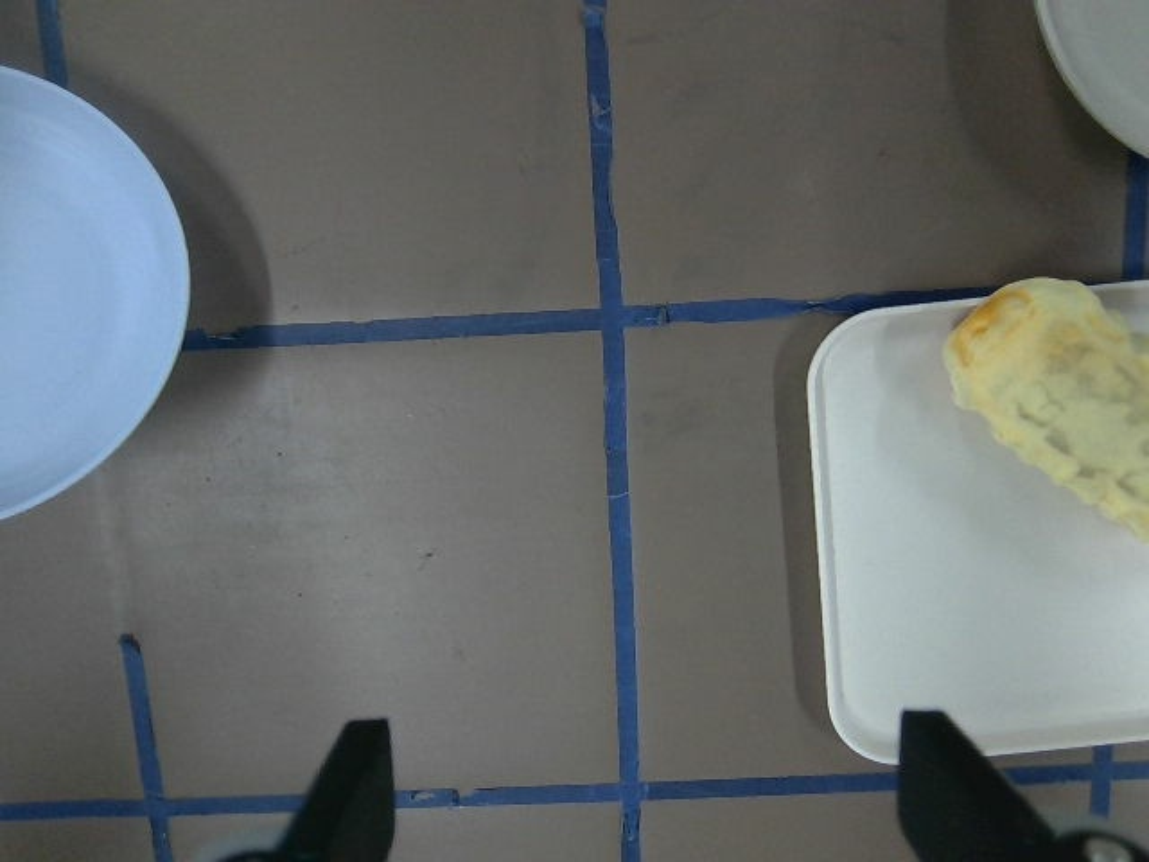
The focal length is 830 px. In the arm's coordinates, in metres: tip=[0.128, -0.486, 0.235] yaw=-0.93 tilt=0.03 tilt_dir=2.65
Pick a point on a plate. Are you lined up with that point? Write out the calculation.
Plate: pixel (94, 252)
Going straight down, the gripper lands at: (619, 499)
Offset right in the picture ≈ -0.242 m
Offset up in the picture ≈ 0.122 m
Picture right, in the arm's axes = (cos(yaw), sin(yaw)) = (cos(-0.93), sin(-0.93)) = (0.598, -0.802)
Picture up, in the arm's axes = (-sin(yaw), cos(yaw)) = (0.802, 0.598)
Move = offset right × picture right + offset up × picture up = -0.242 × (0.598, -0.802) + 0.122 × (0.802, 0.598) = (-0.047, 0.267) m
Goal = tip + move = (0.128, -0.486) + (-0.047, 0.267) = (0.081, -0.219) m
Distance to move = √((-0.047)² + 0.267²) = 0.271 m
Lined up (within 0.02 m)? 0.271 ≥ 0.02, so no
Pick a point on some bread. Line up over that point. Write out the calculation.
Bread: pixel (1047, 363)
Going straight down, the gripper lands at: (619, 499)
Offset right in the picture ≈ 0.174 m
Offset up in the picture ≈ 0.063 m
Picture right, in the arm's axes = (cos(yaw), sin(yaw)) = (cos(-0.93), sin(-0.93)) = (0.598, -0.802)
Picture up, in the arm's axes = (-sin(yaw), cos(yaw)) = (0.802, 0.598)
Move = offset right × picture right + offset up × picture up = 0.174 × (0.598, -0.802) + 0.063 × (0.802, 0.598) = (0.155, -0.102) m
Goal = tip + move = (0.128, -0.486) + (0.155, -0.102) = (0.283, -0.588) m
Distance to move = √(0.155² + (-0.102)²) = 0.186 m
Lined up before moving (within 0.02 m)? 0.186 ≥ 0.02, so no
